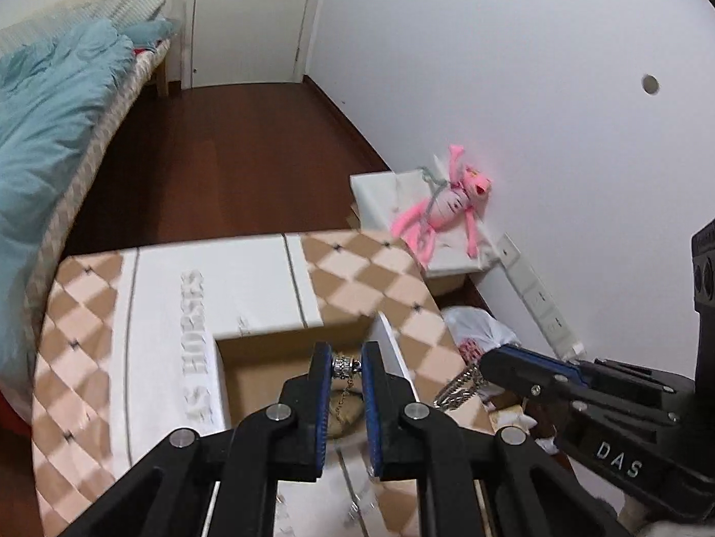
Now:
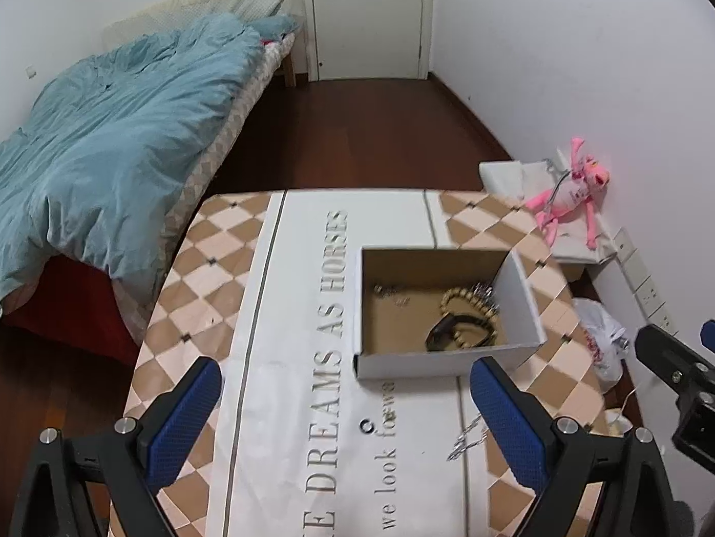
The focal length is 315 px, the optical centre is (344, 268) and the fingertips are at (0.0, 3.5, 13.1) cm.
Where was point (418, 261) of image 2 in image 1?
[277, 338]
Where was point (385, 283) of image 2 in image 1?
[246, 361]
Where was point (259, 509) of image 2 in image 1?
out of view
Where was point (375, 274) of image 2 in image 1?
[234, 355]
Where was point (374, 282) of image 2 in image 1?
[235, 360]
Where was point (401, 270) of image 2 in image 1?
[261, 348]
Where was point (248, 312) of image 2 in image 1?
[118, 404]
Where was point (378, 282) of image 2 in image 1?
[239, 361]
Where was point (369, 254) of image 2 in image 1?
[223, 340]
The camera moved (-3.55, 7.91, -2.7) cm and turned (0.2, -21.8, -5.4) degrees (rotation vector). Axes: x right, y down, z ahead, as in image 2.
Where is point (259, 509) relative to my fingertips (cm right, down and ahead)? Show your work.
In image 1: out of view, so can't triangulate
Depth ≈ 22.0 cm
Right of the camera ≈ -7.8 cm
Down from the camera ≈ 22.2 cm
Offset = (right, down, depth) − fingertips = (-7.8, 22.2, 22.0) − (0.0, 3.5, 13.1) = (-7.8, 18.7, 8.9) cm
Between the fingers? no
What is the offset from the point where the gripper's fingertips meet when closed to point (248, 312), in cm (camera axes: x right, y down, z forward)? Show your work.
In image 1: (118, 404)
Lens distortion: too large to triangulate
Depth ≈ 35.8 cm
Right of the camera ≈ -11.4 cm
Down from the camera ≈ 5.2 cm
Offset = (right, down, depth) − fingertips = (-11.4, 5.2, 35.8) − (0.0, 3.5, 13.1) = (-11.4, 1.7, 22.7) cm
Between the fingers? no
